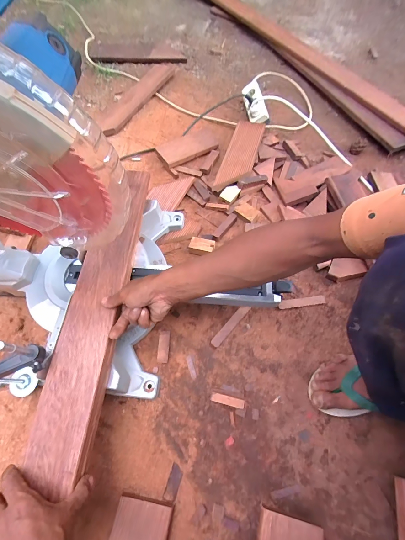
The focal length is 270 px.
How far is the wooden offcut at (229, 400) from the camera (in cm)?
51.3
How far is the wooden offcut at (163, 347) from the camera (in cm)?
55.0
